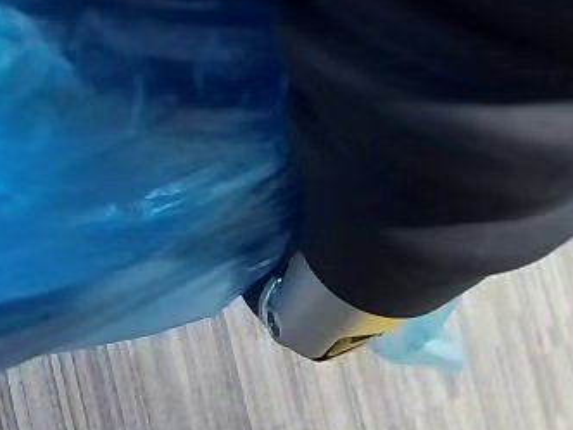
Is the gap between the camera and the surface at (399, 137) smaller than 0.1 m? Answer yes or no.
yes
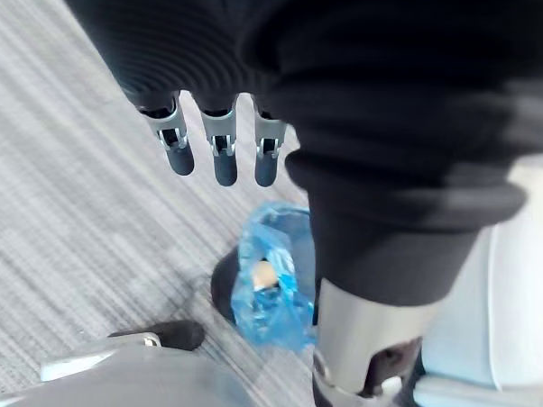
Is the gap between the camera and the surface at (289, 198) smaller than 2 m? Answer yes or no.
yes
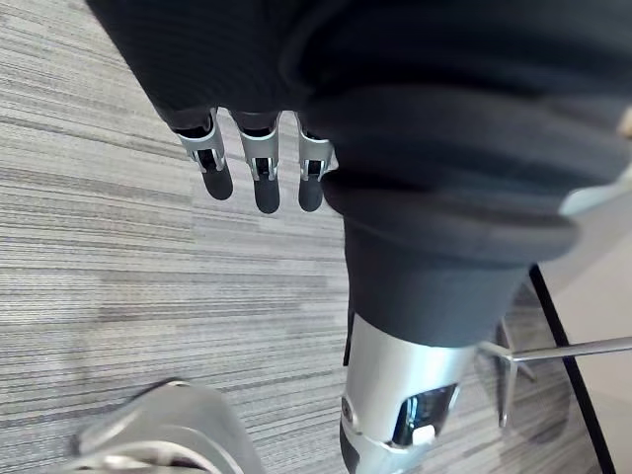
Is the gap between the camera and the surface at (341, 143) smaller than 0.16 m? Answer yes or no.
yes
